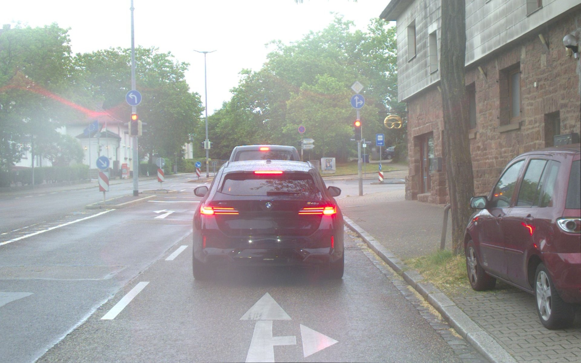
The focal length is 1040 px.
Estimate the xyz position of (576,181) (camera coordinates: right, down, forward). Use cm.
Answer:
(229, 3, 827)

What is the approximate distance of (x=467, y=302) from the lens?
33.9ft

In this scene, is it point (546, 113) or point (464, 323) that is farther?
point (546, 113)

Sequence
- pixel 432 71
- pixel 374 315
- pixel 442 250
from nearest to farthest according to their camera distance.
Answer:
pixel 374 315
pixel 442 250
pixel 432 71

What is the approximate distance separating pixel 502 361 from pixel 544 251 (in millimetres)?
983

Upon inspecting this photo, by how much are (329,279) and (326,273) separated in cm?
9

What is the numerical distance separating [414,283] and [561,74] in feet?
25.3

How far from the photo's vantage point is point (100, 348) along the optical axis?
8302 mm

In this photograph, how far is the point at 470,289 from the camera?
451 inches

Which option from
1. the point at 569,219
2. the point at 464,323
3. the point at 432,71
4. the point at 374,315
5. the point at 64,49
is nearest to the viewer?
the point at 569,219

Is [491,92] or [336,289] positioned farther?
[491,92]

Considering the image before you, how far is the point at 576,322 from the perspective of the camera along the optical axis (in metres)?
8.15

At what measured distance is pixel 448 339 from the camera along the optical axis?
8792 millimetres

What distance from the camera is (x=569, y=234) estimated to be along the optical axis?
8.18 metres

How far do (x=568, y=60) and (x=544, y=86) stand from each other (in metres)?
1.47

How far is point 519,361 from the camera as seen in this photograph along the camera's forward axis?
309 inches

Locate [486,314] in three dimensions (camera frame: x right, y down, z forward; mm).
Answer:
(1824, 1251, 9538)

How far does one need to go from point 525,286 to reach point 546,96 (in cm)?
1055

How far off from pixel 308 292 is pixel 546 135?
897cm

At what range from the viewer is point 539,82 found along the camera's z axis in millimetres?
19976

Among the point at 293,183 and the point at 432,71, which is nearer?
the point at 293,183

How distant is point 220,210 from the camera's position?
12230 millimetres

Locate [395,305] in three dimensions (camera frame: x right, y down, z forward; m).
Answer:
(1.12, 1.32, 10.80)
